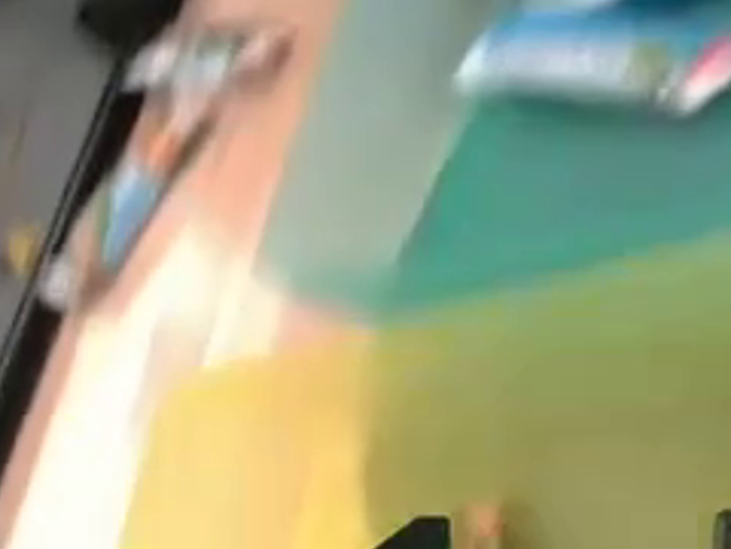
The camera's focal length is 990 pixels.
Q1. What's the depth to the spot at column 1, row 233? Report lengths in centimeters. Format: JSON
A1. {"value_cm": 299.6}

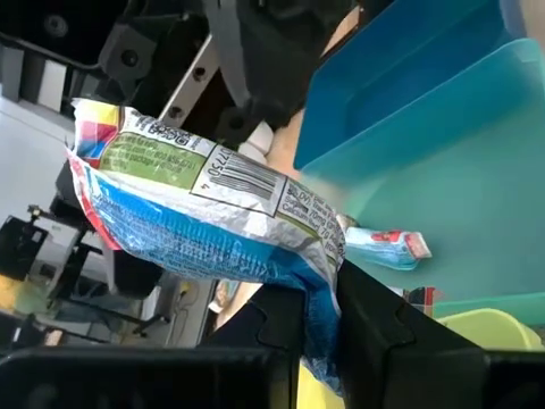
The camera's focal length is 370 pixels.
Q2. What's the depth to the spot at column 194, row 328? Report lengths in centimeters. Format: JSON
A2. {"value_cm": 267.2}

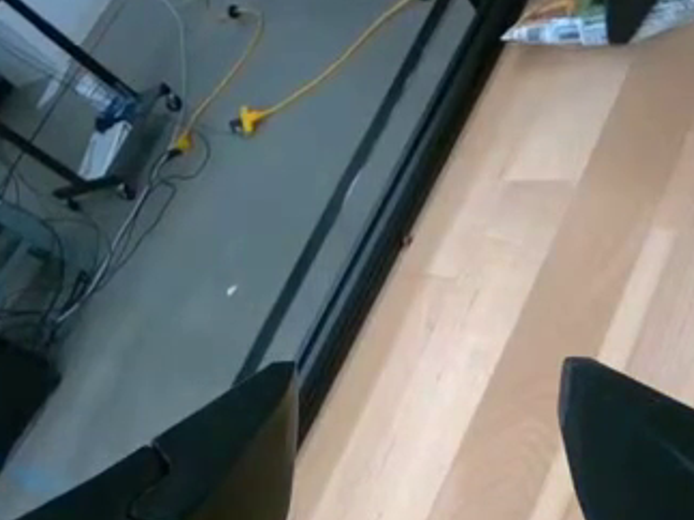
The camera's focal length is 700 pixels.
Q3. What's the depth to the spot at column 9, row 157? Report lengths in centimeters. Format: JSON
A3. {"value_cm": 378.2}

